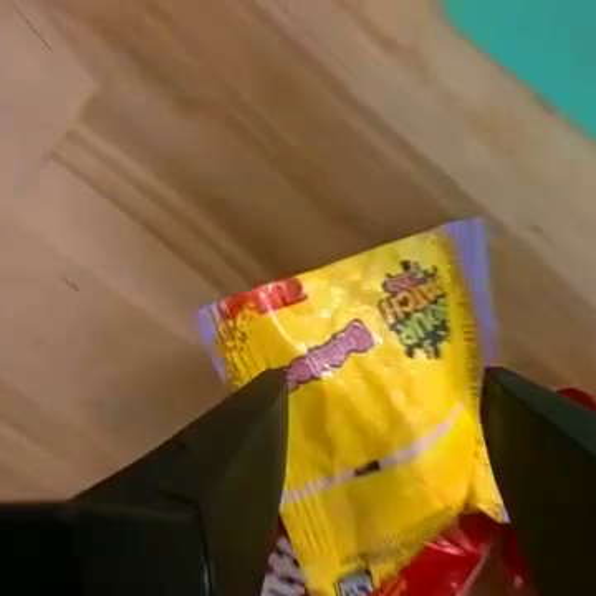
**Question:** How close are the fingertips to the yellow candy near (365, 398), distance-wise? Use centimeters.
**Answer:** 1.3 cm

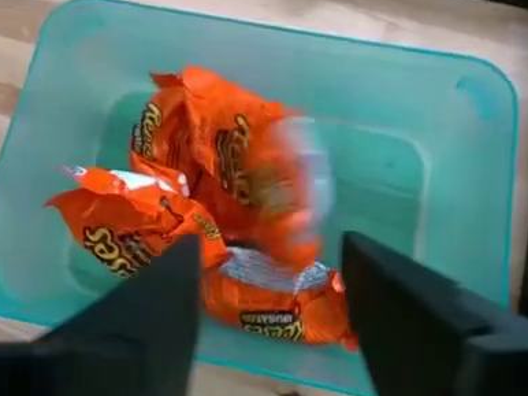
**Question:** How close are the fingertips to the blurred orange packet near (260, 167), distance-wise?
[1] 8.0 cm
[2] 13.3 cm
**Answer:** 1

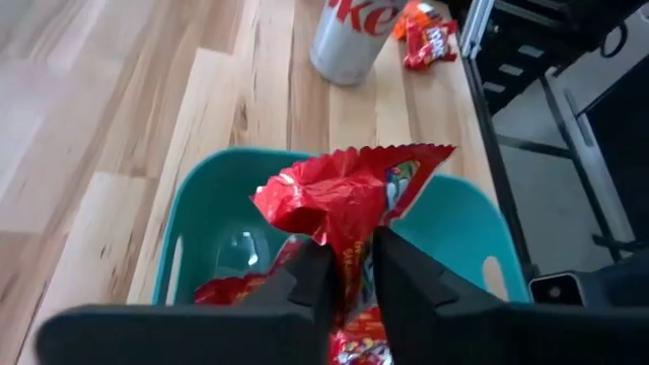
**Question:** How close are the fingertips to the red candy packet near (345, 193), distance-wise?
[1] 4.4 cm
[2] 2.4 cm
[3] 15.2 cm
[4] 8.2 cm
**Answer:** 2

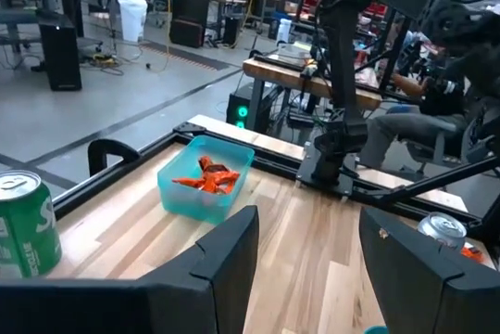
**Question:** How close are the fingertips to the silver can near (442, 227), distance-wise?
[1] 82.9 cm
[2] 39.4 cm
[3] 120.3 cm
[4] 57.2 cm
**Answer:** 2

